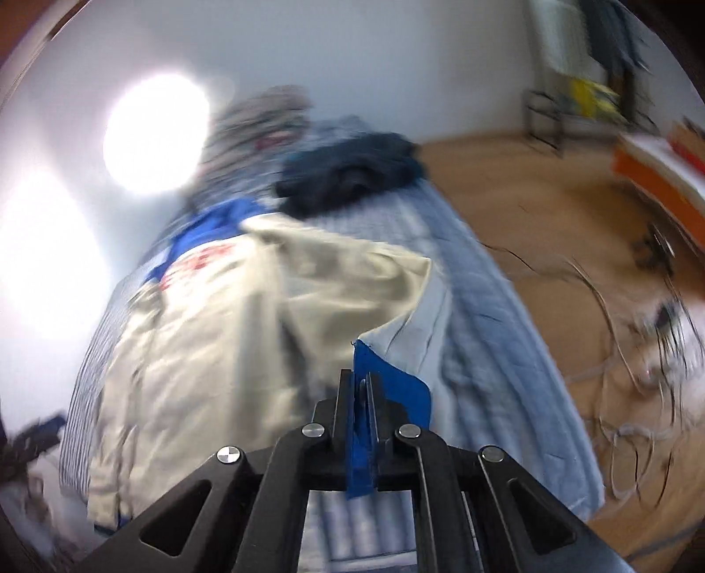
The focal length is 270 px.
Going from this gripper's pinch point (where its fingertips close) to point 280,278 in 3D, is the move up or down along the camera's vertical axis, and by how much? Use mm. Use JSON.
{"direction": "up", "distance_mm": 64}

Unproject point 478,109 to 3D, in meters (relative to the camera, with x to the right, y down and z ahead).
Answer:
(0.889, -1.332, 1.410)

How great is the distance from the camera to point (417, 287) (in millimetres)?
304

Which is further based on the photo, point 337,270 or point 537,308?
point 537,308

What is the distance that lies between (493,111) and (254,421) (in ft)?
7.18

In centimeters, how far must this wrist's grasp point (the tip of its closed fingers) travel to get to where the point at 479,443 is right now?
15.0

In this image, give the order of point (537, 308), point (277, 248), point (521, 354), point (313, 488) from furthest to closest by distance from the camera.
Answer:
point (537, 308), point (277, 248), point (521, 354), point (313, 488)

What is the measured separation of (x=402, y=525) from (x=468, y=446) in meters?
0.09

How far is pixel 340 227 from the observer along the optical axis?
0.47 m

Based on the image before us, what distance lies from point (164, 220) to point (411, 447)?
1408 millimetres

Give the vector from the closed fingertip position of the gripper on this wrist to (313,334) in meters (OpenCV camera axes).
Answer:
(-0.044, 0.003, 0.169)

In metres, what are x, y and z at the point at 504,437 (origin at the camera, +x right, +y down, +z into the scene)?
(0.130, 0.118, 0.184)

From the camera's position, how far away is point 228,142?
3.423 ft

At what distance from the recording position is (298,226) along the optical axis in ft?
1.43

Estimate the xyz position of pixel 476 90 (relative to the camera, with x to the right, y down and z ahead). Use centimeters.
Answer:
(85.7, -143.3, 130.4)

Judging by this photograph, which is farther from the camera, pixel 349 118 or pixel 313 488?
pixel 349 118

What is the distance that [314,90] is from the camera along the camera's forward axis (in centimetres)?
129.3

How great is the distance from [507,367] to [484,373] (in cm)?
2.5

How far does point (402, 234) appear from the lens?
1.325ft

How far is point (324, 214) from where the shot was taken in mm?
515

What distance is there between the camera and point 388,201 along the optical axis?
0.48 metres

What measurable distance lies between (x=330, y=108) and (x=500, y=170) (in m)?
1.08

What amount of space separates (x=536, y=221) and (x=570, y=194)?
1.194 ft

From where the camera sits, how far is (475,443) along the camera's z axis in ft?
0.62

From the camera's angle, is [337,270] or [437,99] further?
[437,99]

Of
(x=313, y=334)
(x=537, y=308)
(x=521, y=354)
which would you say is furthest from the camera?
(x=537, y=308)

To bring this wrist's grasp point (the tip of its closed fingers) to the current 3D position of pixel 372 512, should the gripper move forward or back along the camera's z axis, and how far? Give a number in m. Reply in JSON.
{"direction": "forward", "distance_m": 0.042}
